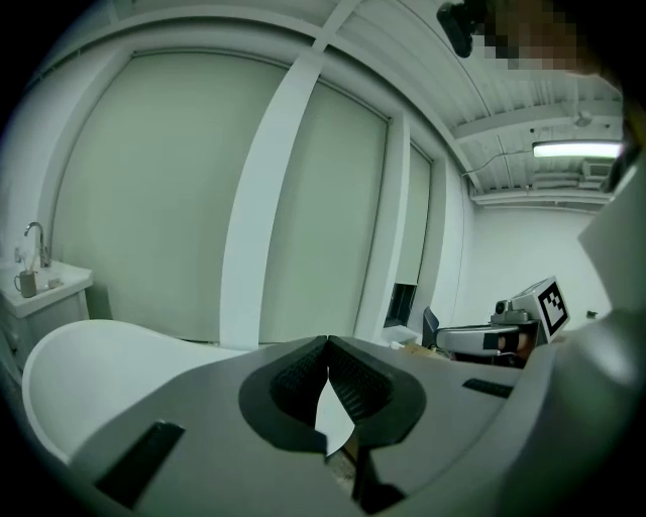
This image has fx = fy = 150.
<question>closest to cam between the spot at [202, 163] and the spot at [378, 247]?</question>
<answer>the spot at [202, 163]</answer>
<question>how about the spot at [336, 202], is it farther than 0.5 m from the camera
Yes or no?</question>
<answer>yes</answer>
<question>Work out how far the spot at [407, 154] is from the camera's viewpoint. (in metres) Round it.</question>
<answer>roughly 1.04 m</answer>
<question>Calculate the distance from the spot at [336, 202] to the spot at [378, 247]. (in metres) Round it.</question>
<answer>roughly 0.48 m</answer>
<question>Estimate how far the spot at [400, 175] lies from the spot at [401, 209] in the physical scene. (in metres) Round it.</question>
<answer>roughly 0.29 m</answer>
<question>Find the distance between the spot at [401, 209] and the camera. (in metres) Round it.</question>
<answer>roughly 1.05 m</answer>
